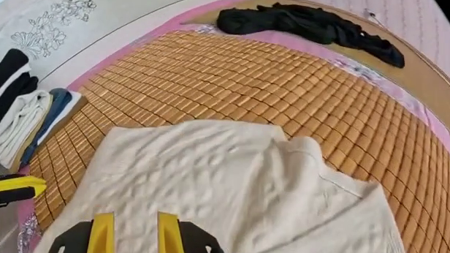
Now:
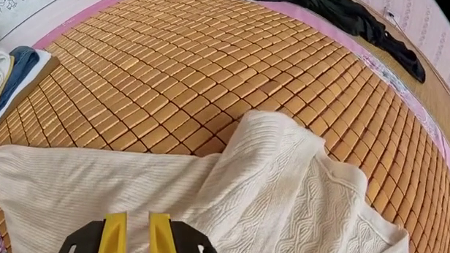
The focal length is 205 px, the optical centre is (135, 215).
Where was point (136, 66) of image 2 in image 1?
[144, 100]
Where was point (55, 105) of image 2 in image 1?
[84, 131]
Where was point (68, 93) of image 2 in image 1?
[94, 122]
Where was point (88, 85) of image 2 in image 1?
[109, 116]
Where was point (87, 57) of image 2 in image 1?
[108, 96]
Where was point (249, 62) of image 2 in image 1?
[226, 85]
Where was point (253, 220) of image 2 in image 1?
[222, 187]
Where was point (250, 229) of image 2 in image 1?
[220, 193]
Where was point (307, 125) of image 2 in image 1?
[270, 121]
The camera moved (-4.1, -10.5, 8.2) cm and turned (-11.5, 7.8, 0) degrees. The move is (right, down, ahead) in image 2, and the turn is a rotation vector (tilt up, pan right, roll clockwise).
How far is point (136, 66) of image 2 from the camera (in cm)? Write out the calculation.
Match in image 1: (144, 100)
Lens distortion: too large to triangulate
Estimated depth: about 34.8 cm
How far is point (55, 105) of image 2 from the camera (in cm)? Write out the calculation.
Match in image 1: (84, 131)
Lens distortion: too large to triangulate
Estimated depth: about 38.5 cm
